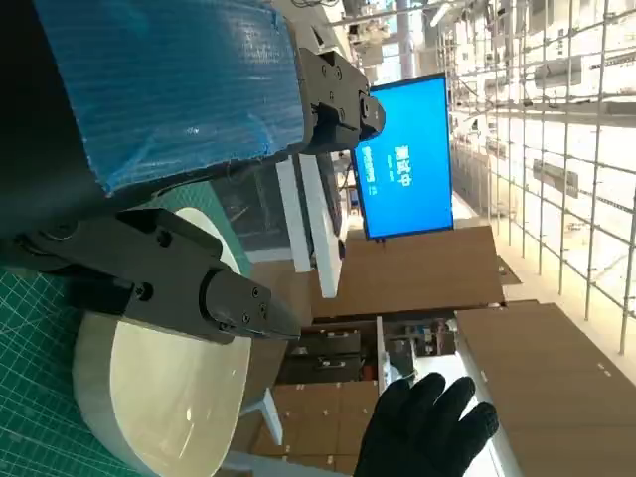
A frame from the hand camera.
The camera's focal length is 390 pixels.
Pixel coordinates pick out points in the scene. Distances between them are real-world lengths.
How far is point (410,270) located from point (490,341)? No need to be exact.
3 feet
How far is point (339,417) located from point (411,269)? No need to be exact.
5 feet
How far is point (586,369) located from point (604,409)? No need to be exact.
1 foot
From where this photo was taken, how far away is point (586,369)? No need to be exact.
7 feet
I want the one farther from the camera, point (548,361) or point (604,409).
point (548,361)
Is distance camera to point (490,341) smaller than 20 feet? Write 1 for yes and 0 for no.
1
